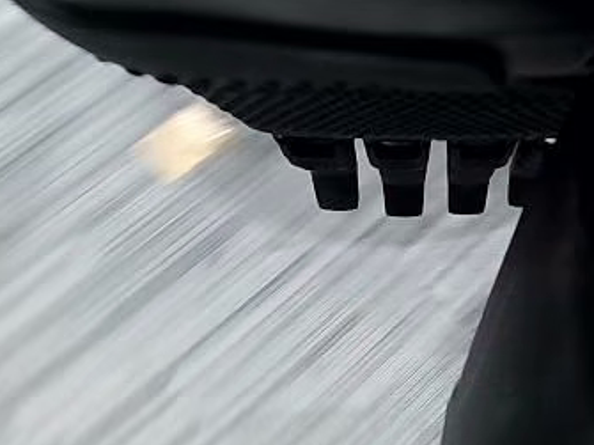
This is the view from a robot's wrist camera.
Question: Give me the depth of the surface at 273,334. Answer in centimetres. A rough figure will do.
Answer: 73 cm

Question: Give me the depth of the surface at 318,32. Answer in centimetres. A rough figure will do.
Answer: 6 cm

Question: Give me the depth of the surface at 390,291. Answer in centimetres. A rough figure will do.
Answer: 70 cm

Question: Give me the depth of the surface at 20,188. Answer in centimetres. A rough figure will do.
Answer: 104 cm

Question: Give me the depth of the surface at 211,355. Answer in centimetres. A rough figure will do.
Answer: 74 cm

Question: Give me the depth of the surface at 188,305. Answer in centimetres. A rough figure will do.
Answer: 80 cm

